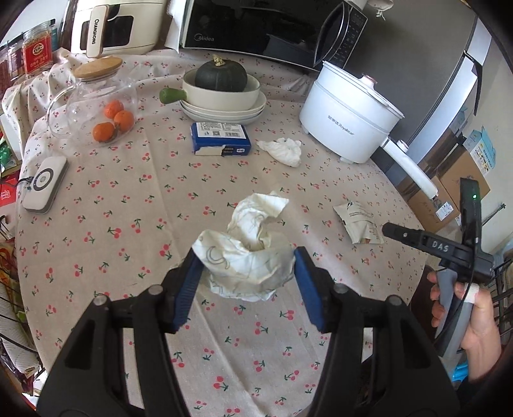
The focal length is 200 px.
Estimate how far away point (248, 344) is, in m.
0.161
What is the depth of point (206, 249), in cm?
9.7
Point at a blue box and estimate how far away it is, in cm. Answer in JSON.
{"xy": [221, 137], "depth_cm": 29.9}
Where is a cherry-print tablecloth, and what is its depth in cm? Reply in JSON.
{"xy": [128, 224], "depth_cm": 19.7}
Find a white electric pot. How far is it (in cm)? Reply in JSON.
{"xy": [346, 112], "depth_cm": 33.3}
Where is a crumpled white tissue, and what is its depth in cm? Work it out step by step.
Location: (284, 150)
Endpoints: (255, 143), (301, 155)
Size in the image = sqrt((301 - 255)**2 + (155 - 143)**2) = 48 px
Actual size ~ 8.2 cm
Depth = focal length * actual size / size in the image = 200 * 8.2 / 48 = 34.2 cm
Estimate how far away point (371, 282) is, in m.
0.229
